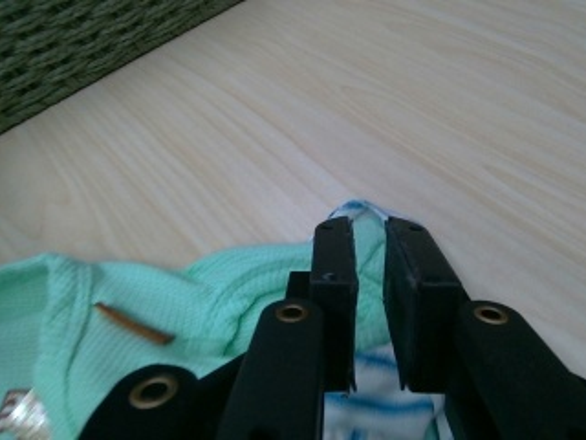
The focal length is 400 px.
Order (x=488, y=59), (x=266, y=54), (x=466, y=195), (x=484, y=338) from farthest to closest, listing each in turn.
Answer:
(x=266, y=54) → (x=488, y=59) → (x=466, y=195) → (x=484, y=338)

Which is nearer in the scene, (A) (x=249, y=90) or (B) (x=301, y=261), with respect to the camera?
(B) (x=301, y=261)

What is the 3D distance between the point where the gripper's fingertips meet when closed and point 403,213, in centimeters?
8.7

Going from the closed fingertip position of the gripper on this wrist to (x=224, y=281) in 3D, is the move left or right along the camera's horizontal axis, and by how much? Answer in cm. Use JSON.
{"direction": "left", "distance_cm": 4.8}

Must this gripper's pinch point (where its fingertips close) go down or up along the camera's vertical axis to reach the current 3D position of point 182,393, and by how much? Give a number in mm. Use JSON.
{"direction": "down", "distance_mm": 18}

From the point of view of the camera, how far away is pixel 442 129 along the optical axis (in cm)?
21.3

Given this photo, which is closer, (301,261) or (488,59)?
(301,261)

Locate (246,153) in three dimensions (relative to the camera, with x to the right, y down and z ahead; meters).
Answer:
(-0.026, -0.038, 0.227)

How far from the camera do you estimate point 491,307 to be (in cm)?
6.8

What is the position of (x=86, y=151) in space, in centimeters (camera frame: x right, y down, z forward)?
(-12.2, -4.1, 24.8)

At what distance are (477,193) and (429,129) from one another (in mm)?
48

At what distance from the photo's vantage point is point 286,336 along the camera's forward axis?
65mm

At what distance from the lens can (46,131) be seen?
0.866ft

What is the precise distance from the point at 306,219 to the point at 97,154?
13.6 cm

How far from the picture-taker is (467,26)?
0.256m

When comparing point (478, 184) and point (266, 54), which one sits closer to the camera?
point (478, 184)

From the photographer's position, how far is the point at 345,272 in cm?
8.0

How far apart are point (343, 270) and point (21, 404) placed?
0.168m

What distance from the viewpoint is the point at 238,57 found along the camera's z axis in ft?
0.899

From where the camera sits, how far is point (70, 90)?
0.277 meters

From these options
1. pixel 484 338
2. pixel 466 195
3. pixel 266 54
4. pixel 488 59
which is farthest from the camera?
pixel 266 54

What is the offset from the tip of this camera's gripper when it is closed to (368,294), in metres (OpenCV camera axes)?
(0.014, 0.025, 0.055)

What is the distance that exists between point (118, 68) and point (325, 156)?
173mm

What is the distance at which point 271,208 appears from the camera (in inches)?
8.05

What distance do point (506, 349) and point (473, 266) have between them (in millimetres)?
122

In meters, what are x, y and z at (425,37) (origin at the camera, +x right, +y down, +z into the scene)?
(0.088, -0.121, 0.256)

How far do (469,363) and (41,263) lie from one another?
19.5cm
